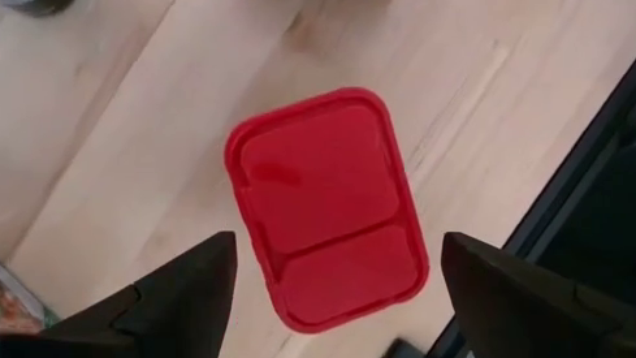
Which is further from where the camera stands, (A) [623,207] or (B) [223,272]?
(A) [623,207]

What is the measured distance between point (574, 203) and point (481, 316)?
0.168 metres

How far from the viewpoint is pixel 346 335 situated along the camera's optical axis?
0.219m

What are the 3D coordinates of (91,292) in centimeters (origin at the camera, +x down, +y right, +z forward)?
(5.4, -10.7, 19.4)

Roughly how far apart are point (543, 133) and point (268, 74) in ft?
0.461

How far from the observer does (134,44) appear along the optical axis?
0.588 ft

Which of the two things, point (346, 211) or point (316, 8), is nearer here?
point (346, 211)

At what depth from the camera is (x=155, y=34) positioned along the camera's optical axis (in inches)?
7.08

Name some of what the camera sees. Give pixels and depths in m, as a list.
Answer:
- small red container (327, 208): 0.120 m

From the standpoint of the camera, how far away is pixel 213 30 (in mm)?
183

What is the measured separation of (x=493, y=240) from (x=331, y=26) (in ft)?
0.446

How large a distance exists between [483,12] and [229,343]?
0.664 ft

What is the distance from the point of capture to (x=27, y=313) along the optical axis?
177 mm

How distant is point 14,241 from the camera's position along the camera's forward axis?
185 millimetres

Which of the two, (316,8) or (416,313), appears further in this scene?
(416,313)

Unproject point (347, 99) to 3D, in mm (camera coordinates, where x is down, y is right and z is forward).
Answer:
(-22, 8, 116)

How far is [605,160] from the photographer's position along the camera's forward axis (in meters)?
0.221

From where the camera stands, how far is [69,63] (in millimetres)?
176
